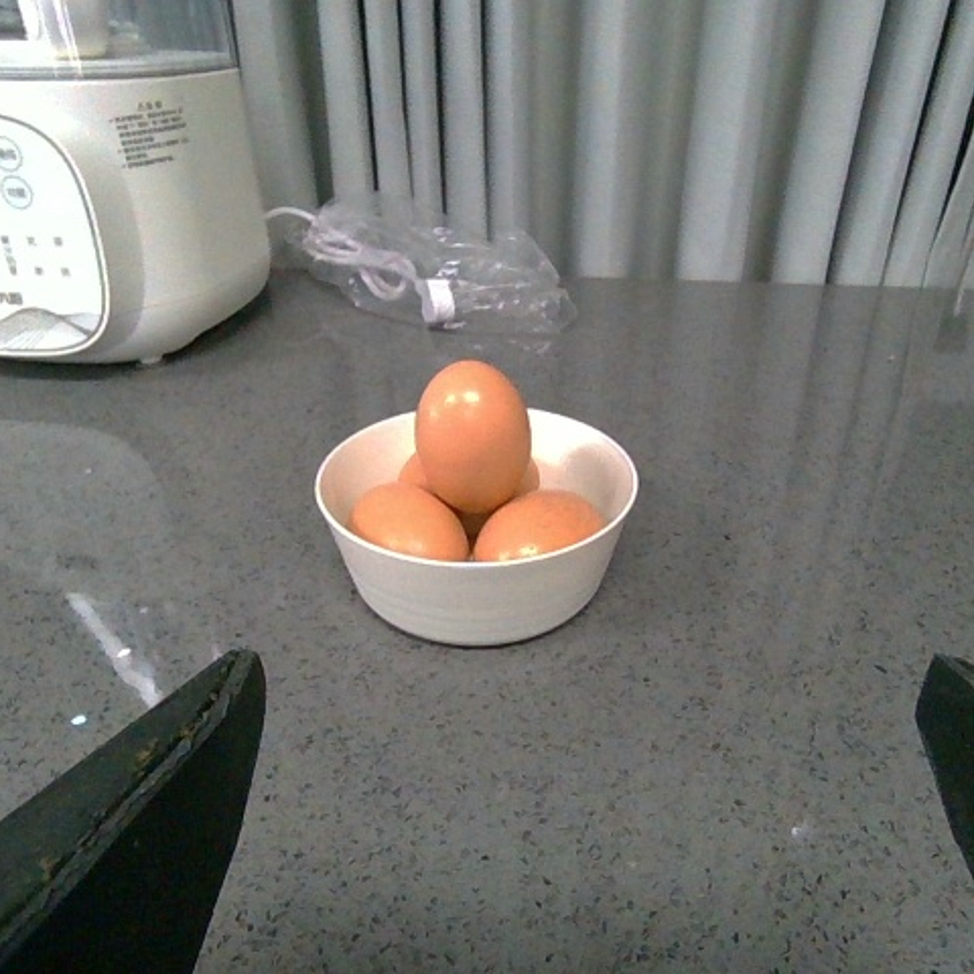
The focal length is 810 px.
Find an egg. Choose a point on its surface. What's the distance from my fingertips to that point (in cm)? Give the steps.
Where the fingertips would meet: at (576, 678), depth ≈ 10.0 cm
Egg: at (540, 522), depth ≈ 28.1 cm
Forward = object depth - fingertip depth = 28.1 - 10.0 = 18.1 cm
Right of the fingertips ≈ 0.2 cm
Down from the fingertips ≈ -1.4 cm
Distance = √(forward² + right² + down²) = √(18.1² + 0.2² + (-1.4)²) = 18.2 cm
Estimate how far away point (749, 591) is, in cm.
31.7
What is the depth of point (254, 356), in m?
0.532
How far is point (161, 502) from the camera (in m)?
0.371
